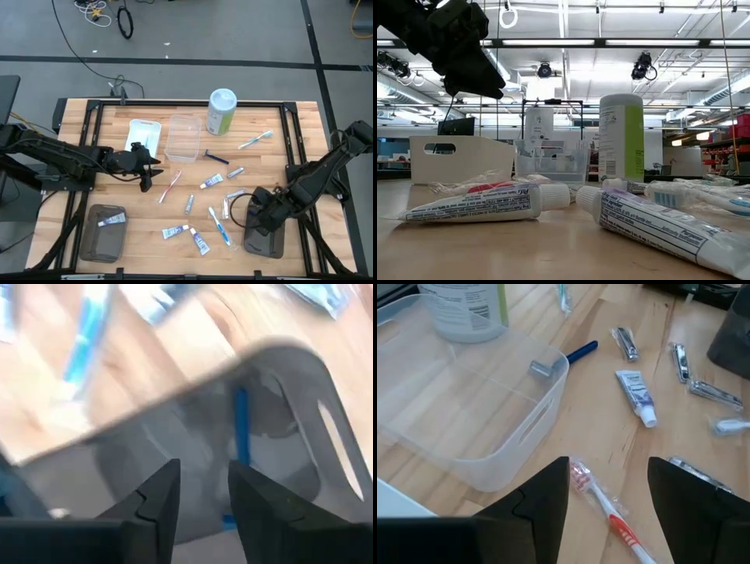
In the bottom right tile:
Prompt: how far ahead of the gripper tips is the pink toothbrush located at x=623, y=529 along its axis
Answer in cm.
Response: 9.0 centimeters

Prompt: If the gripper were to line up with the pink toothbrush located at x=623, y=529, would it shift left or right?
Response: Right

